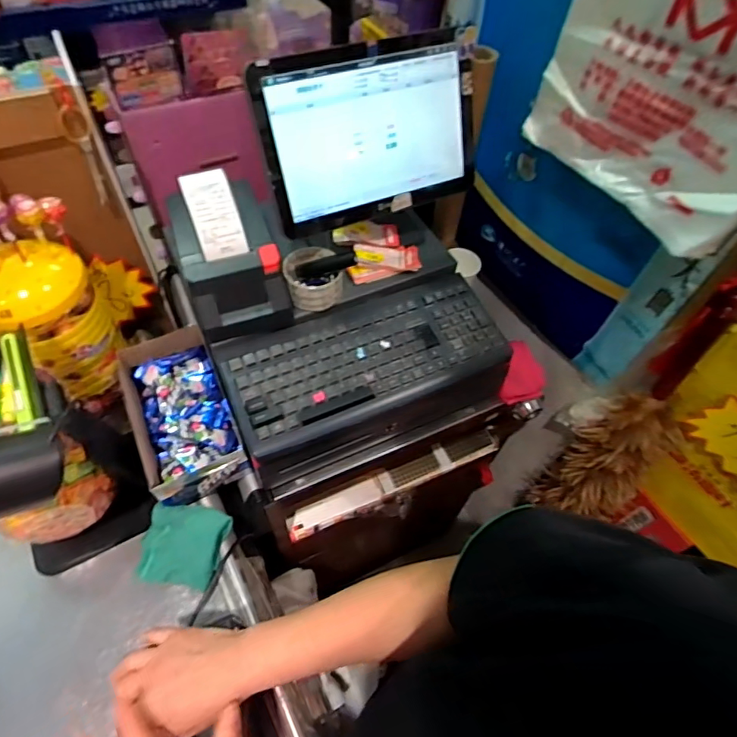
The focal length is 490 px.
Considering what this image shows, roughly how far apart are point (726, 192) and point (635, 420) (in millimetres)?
328

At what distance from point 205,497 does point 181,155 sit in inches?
21.77

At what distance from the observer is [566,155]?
0.659 m

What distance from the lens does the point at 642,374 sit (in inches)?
29.77

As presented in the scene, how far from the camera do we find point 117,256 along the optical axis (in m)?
0.762

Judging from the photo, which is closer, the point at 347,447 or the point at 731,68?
the point at 731,68

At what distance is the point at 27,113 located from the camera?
0.570 m

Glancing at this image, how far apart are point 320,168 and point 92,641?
64.3cm

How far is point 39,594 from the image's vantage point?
2.013 feet

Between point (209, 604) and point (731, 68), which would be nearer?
point (731, 68)

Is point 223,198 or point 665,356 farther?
point 665,356

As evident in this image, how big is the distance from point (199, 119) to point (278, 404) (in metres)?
0.504

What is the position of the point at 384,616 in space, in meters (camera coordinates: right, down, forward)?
(0.013, 0.210, 0.415)

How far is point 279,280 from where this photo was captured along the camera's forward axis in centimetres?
64.6

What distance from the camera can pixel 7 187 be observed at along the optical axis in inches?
24.59

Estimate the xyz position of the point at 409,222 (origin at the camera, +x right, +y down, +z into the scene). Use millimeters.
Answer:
(65, -235, 791)

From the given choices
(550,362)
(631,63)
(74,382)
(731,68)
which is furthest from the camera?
(550,362)

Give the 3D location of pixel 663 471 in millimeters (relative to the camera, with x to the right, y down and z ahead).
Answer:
(494, 174, 823)

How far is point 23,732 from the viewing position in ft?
1.781

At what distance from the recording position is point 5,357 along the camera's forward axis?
0.536 metres

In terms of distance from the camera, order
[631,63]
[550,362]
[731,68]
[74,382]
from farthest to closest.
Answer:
[550,362] > [74,382] > [631,63] > [731,68]

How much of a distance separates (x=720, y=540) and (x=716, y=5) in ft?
2.449

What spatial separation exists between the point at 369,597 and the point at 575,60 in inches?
26.06
